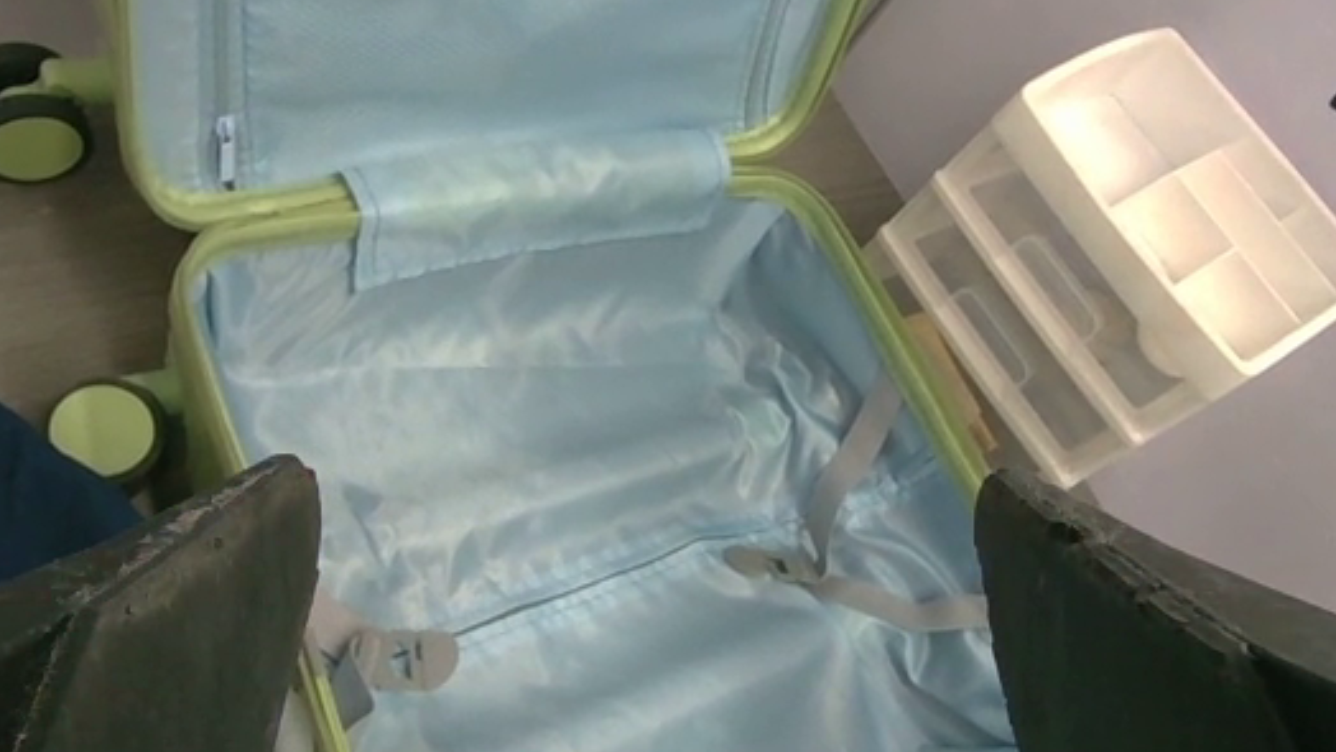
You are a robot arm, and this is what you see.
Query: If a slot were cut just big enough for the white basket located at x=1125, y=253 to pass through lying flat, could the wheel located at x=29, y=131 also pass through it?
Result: yes
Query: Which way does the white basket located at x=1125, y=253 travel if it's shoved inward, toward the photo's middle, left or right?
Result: left
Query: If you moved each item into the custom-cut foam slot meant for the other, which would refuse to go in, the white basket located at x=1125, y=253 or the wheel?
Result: the white basket
